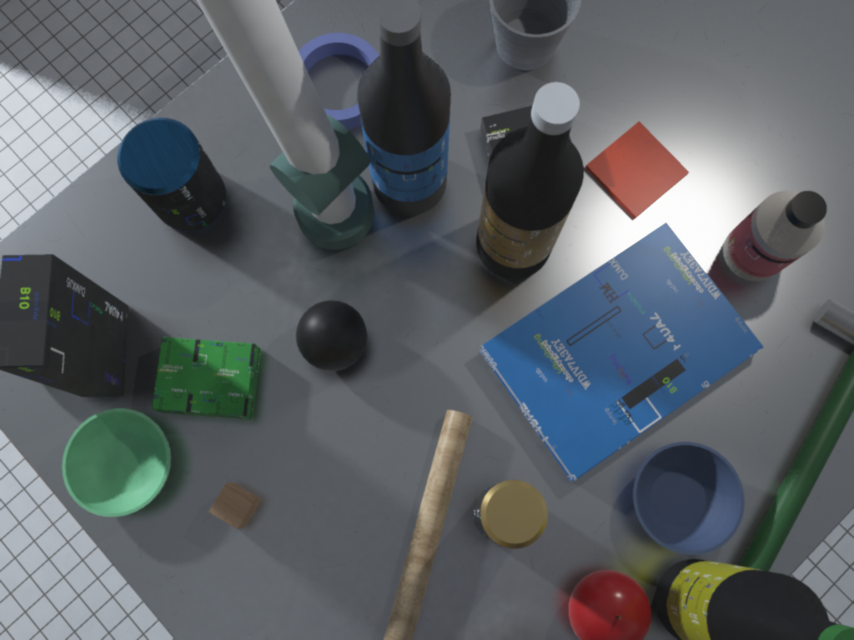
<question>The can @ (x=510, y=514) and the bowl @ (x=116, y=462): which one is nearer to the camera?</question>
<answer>the can</answer>
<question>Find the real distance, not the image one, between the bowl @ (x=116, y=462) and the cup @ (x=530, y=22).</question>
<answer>~61.3 cm</answer>
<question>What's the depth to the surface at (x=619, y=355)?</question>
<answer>~80.8 cm</answer>
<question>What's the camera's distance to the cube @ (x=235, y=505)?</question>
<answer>~77.4 cm</answer>
